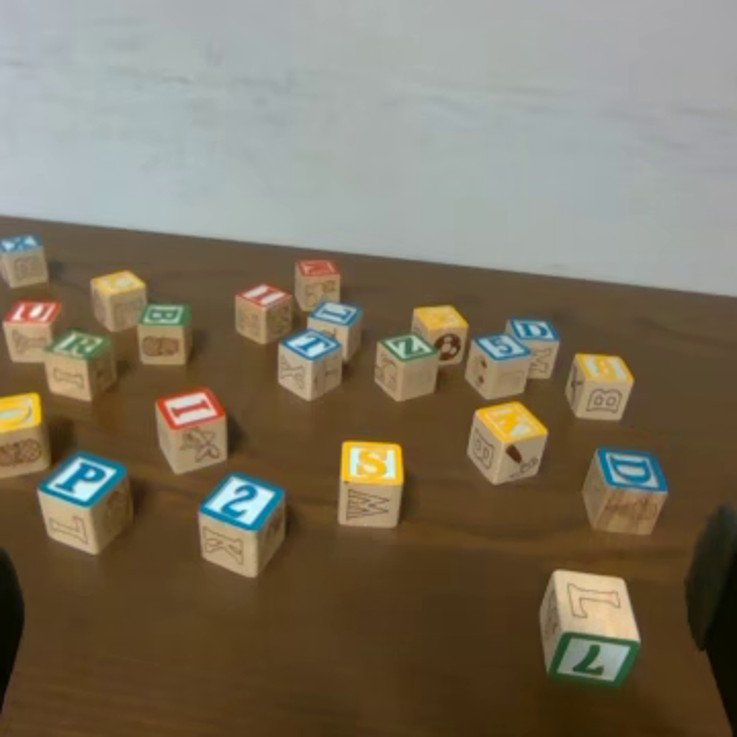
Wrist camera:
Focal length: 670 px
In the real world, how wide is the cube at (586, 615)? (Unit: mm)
36 mm

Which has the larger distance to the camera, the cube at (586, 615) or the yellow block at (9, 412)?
The yellow block

